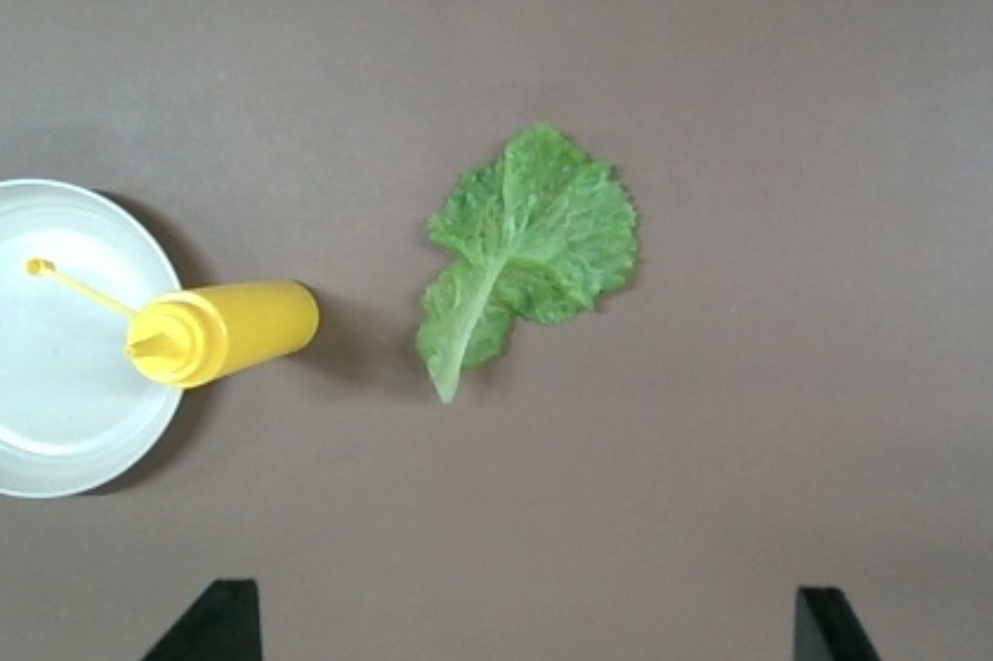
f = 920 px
> Relative to the yellow squeeze bottle at (x=199, y=336), is a rightward gripper move in the camera view a move away from or toward it?
Away from.
> If the yellow squeeze bottle at (x=199, y=336) were pushed directly away from the leaf at (x=534, y=225), would it move to the right or left in the image?
Left.
